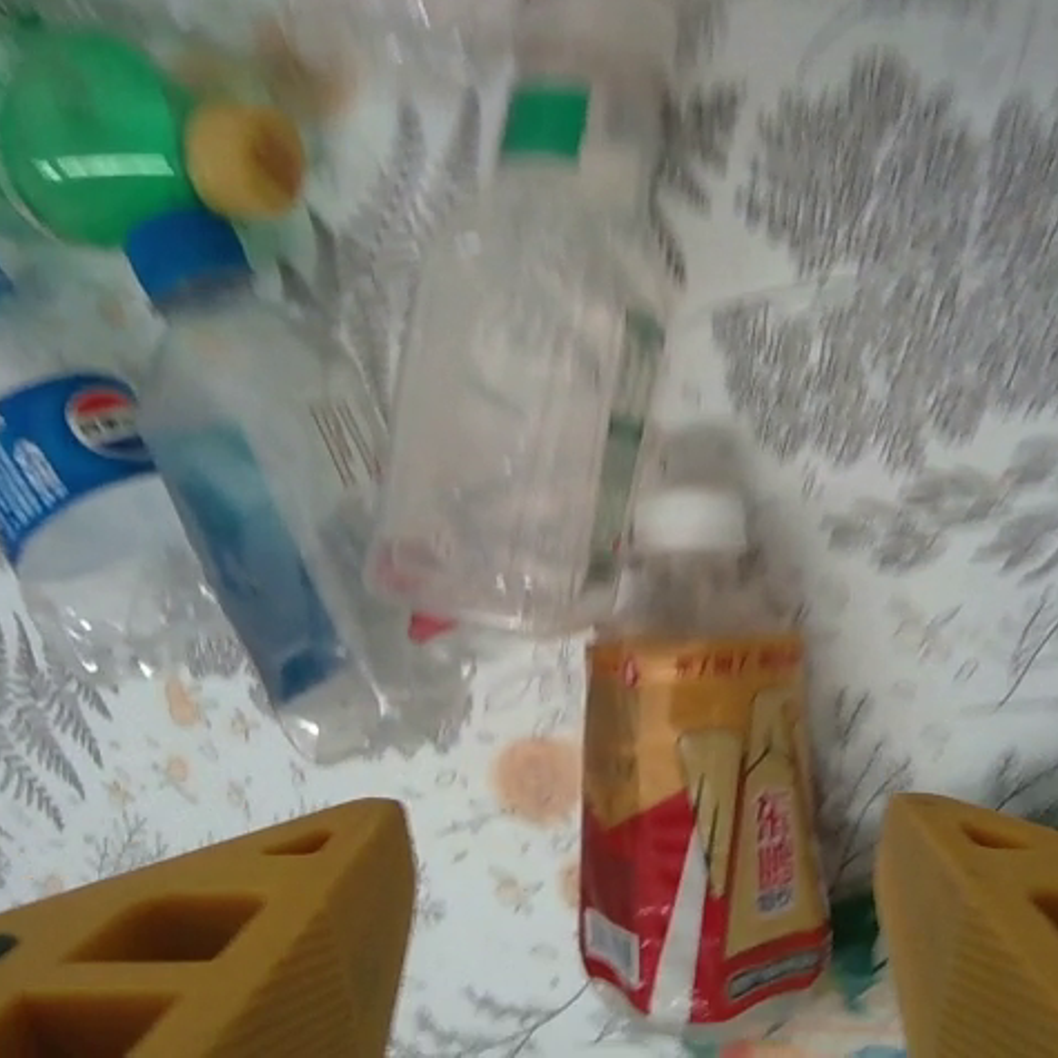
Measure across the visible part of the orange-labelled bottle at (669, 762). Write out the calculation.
True size: about 5.7 cm
Edge pixels: (586, 762), (809, 762)
Apparent size = 809 - 586 = 223 px
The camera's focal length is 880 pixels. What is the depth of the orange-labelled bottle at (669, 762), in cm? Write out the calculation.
Depth = focal length * true size / apparent size = 880 * 5.7 / 223 = 22.5 cm
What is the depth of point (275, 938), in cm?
6.4
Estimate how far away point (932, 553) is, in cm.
24.2
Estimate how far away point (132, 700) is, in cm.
32.9
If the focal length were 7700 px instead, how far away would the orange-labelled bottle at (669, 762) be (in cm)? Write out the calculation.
Depth = focal length * true size / apparent size = 7700 * 5.7 / 223 = 196.8 cm
